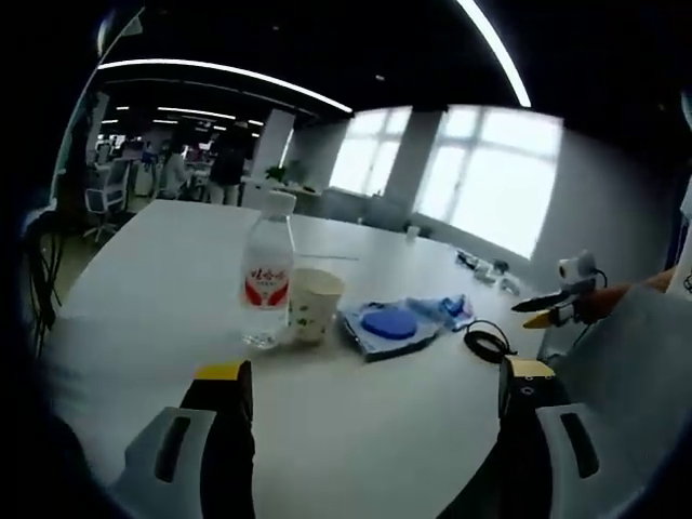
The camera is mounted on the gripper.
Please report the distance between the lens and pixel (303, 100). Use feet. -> Pixel (303, 100) is at a depth of 13.3 ft.
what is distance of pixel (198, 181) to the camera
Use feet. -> Measured from the camera, pixel (198, 181) is 7.6 ft away.
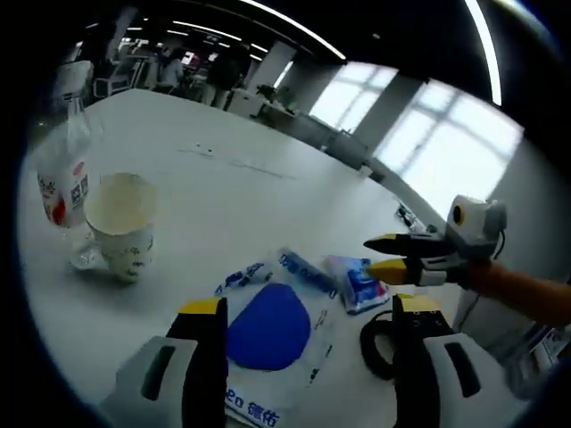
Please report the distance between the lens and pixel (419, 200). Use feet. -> Pixel (419, 200) is at a depth of 6.6 ft.
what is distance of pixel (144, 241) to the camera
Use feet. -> Measured from the camera, pixel (144, 241) is 0.3 ft away.
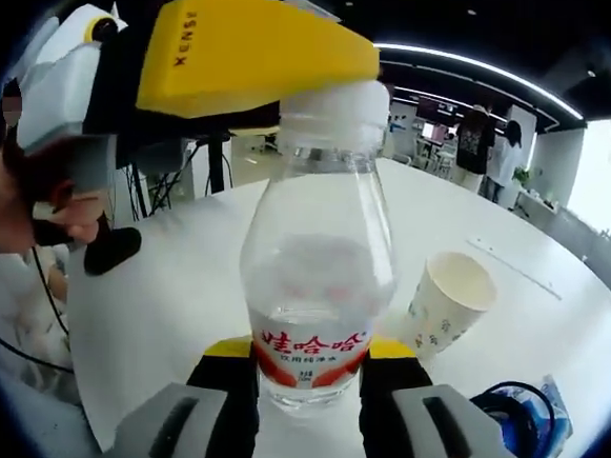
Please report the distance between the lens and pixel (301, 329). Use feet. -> Pixel (301, 329) is at a depth of 0.2 ft.
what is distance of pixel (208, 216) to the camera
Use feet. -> Measured from the camera, pixel (208, 216) is 1.1 ft away.
